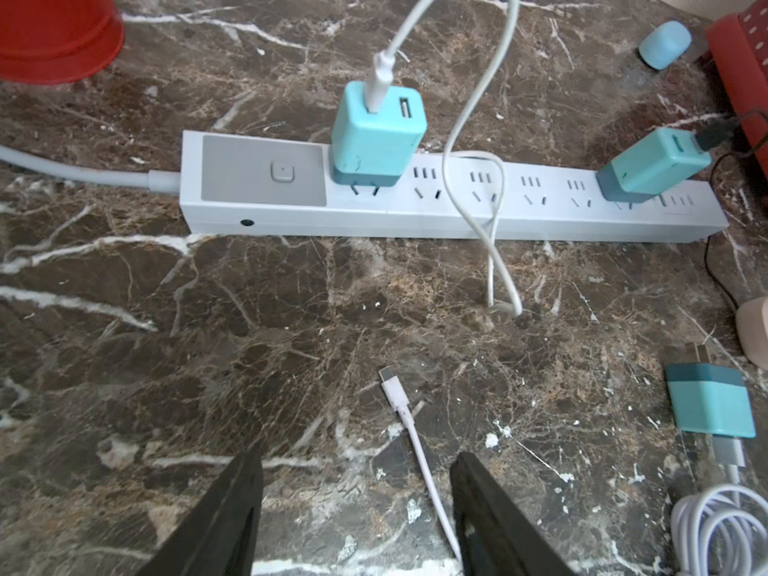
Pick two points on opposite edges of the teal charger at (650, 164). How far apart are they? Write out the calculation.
True size ≈ 4.0 cm
Edges: (638, 142), (665, 190)
Size in the image = sqrt((665 - 638)^2 + (190 - 142)^2) = 55 px
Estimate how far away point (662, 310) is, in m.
0.271
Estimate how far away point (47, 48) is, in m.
0.177
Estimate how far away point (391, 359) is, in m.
0.197
